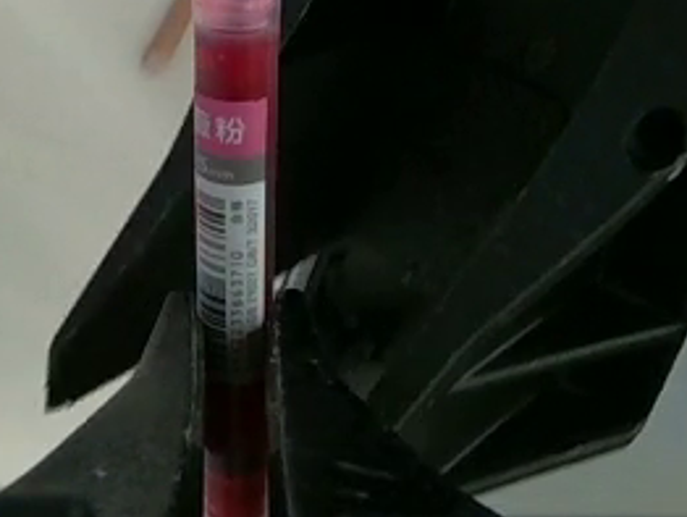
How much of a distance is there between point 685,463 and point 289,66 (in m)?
0.647

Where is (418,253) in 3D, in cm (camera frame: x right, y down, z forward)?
(1.4, -0.1, 20.5)

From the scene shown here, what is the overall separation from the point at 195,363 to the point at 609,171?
0.068 meters

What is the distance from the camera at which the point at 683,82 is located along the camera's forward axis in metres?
0.146

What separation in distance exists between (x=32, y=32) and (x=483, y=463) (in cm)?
37.3

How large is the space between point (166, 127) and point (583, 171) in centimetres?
39.0

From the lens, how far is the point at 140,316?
16.9 centimetres

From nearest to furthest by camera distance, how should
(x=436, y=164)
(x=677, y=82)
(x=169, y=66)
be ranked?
(x=677, y=82)
(x=436, y=164)
(x=169, y=66)

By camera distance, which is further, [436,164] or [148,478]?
[436,164]

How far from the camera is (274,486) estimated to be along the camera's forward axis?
0.083m

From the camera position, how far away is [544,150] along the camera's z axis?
7.19 inches

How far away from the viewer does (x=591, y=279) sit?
0.181 m

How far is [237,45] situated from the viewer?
10.8cm

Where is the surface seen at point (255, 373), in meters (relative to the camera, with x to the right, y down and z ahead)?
(-0.010, 0.012, 0.111)

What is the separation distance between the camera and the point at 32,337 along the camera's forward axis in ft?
1.365

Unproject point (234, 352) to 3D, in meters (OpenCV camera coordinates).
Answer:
(-0.013, 0.011, 0.124)

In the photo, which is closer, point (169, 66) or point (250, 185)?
point (250, 185)

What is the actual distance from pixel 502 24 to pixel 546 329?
0.174 ft

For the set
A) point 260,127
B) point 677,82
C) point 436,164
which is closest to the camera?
point 260,127

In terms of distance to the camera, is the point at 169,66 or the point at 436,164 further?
the point at 169,66

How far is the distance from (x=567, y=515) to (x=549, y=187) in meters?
0.120

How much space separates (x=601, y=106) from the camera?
0.151 metres

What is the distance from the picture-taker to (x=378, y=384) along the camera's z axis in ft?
0.494
